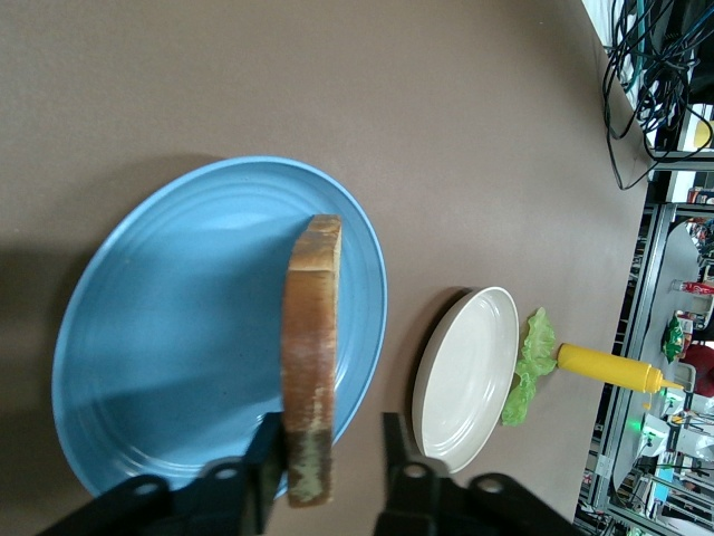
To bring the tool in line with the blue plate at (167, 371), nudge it left.
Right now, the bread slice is 5cm from the gripper tips.
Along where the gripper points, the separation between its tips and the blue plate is 5cm.
